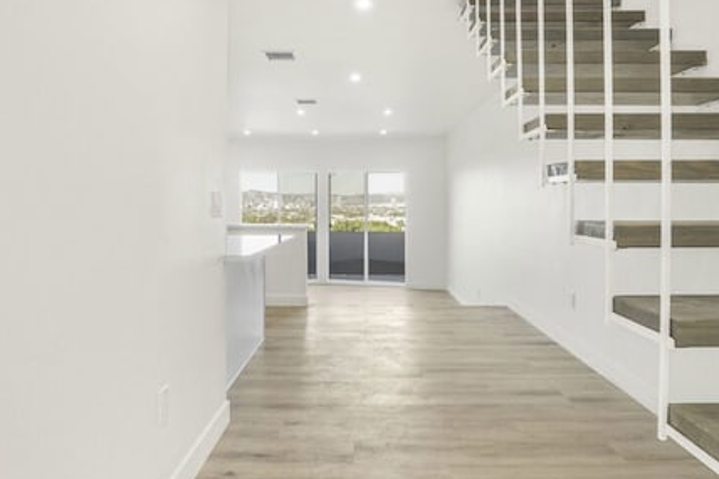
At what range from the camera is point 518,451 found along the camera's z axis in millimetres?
2763

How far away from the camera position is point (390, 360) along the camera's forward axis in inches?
173

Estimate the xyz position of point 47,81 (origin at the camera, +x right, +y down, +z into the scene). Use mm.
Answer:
(-739, -375, 1342)

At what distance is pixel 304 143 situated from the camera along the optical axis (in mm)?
10799

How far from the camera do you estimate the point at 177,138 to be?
7.41 ft

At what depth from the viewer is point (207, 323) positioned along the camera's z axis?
8.83ft

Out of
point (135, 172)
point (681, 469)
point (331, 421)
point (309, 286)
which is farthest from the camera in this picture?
point (309, 286)

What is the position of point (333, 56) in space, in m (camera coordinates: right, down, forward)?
(-0.23, -1.64, 5.05)

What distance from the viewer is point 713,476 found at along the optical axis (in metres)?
2.51

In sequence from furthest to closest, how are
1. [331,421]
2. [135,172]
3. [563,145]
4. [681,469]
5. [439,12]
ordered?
1. [563,145]
2. [439,12]
3. [331,421]
4. [681,469]
5. [135,172]

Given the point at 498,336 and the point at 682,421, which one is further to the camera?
the point at 498,336

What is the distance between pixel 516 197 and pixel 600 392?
294cm

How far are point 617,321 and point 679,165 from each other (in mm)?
631

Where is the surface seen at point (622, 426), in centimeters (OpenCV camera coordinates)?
(136, 96, 306)

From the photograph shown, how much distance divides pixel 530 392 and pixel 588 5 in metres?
2.49

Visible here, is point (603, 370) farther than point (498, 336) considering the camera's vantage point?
No

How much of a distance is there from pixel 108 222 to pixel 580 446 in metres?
2.35

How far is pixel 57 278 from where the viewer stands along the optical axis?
1.42 m

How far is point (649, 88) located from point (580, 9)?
1290 millimetres

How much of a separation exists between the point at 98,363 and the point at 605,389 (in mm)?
3096

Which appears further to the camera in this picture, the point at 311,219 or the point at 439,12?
the point at 311,219

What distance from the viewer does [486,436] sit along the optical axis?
294cm

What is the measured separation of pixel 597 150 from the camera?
4126 mm
